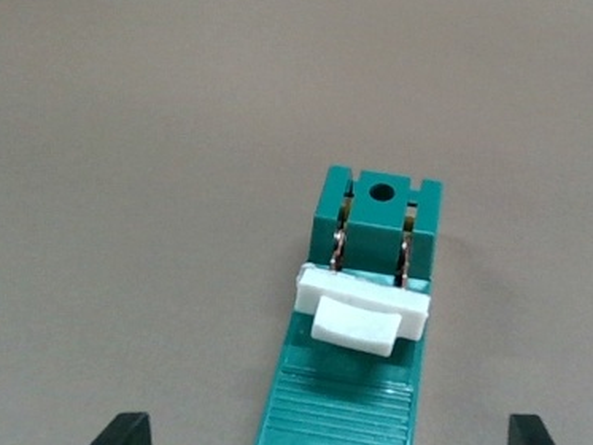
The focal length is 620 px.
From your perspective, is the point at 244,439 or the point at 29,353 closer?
the point at 244,439

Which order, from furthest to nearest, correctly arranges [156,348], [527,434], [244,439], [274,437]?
1. [156,348]
2. [244,439]
3. [274,437]
4. [527,434]

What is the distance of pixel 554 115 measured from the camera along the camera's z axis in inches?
12.28

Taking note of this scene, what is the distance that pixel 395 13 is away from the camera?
387 millimetres

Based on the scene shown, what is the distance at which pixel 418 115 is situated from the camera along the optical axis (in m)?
0.31

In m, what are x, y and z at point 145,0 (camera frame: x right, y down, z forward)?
(-0.092, -0.138, 0.399)

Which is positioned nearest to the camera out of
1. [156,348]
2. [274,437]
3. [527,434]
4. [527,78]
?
[527,434]

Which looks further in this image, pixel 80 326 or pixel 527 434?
pixel 80 326

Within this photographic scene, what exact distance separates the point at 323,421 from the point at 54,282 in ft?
0.42

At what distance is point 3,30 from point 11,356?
0.743 ft

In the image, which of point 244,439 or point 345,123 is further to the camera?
point 345,123

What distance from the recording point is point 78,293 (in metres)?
0.24

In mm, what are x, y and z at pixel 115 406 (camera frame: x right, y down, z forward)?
(-59, 60, 211)

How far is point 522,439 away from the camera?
130mm

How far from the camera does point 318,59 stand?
0.35 meters

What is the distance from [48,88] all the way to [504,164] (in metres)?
0.23

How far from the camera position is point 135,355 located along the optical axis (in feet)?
0.74

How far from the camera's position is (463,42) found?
0.36m

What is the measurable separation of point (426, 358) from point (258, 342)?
0.06 m

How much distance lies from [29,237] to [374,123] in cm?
16.3

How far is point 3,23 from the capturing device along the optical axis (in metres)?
0.38

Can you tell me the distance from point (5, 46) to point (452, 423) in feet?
1.03

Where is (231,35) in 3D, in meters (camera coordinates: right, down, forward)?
(-0.037, -0.110, 0.370)
